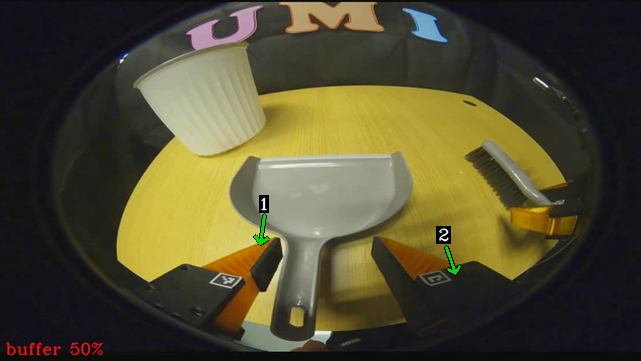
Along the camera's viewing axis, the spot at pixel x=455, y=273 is 0.059 metres out.
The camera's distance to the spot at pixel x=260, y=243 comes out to 0.123 metres.
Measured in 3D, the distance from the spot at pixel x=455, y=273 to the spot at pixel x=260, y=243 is 0.129 metres.
